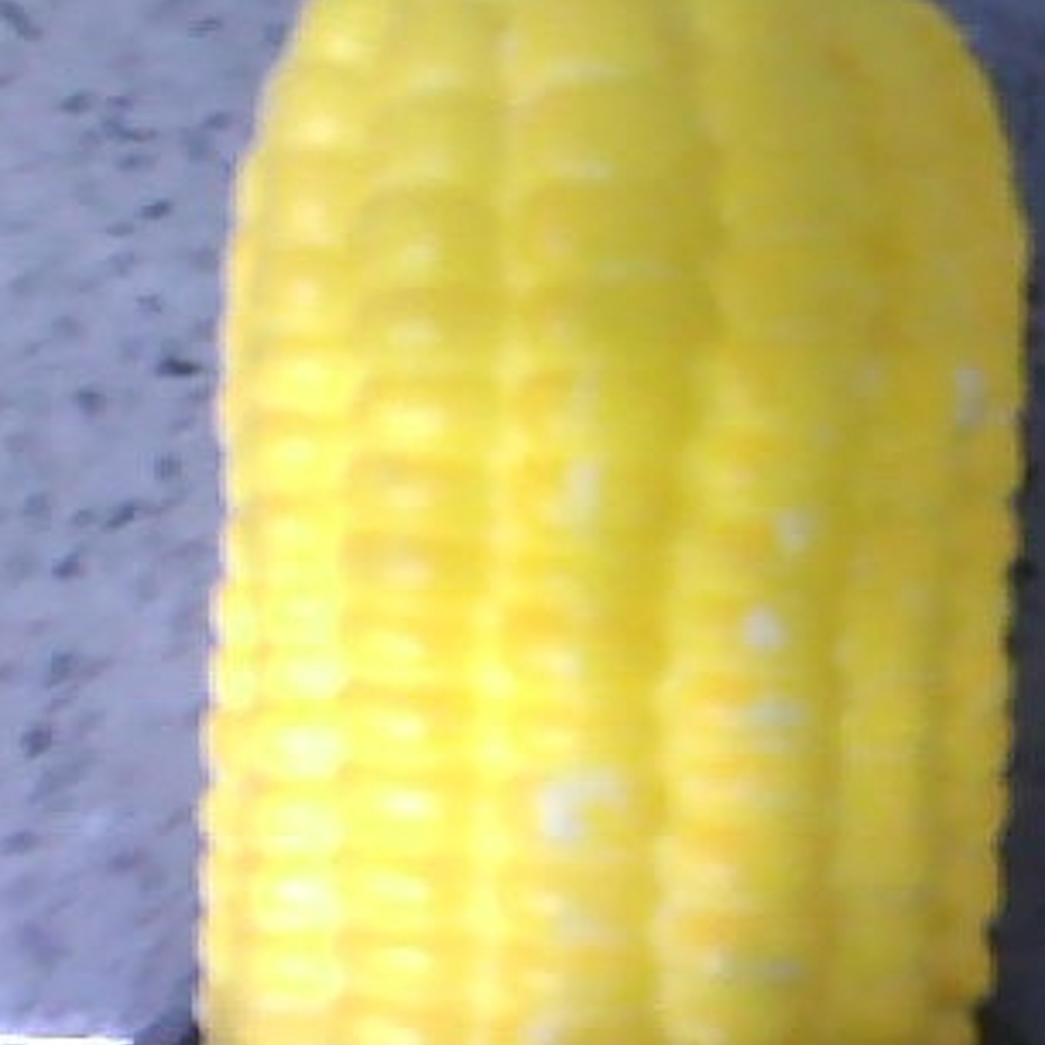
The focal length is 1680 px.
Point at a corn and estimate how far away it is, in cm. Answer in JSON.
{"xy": [621, 337], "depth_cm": 8.3}
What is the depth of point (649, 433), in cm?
8.3
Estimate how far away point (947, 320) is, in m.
0.089
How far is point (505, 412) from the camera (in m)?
0.084
